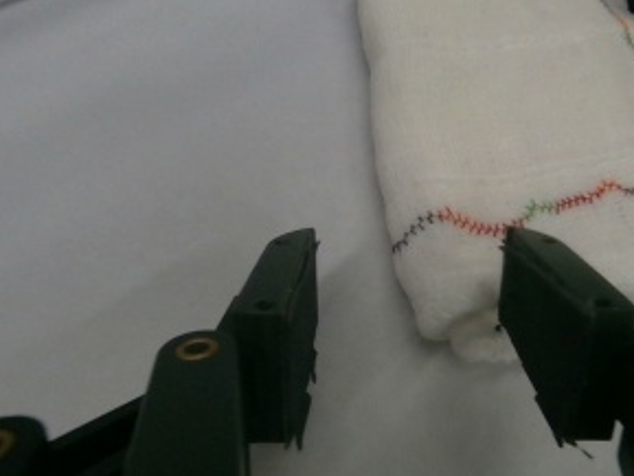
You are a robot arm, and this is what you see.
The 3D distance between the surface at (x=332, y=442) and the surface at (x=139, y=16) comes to 15cm.
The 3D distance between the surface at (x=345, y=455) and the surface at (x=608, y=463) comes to 7cm.
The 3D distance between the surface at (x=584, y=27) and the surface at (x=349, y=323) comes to 15cm.
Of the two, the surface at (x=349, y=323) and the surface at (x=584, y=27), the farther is the surface at (x=584, y=27).
